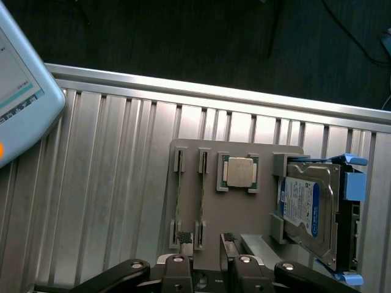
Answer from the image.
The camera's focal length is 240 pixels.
The z-distance from the camera to the grey holder at (256, 211) is 37 centimeters.
Seen from the camera, the ram at (203, 194) lies at a depth of 36 centimeters.
The camera is separated from the point at (322, 89) by 129 centimeters.
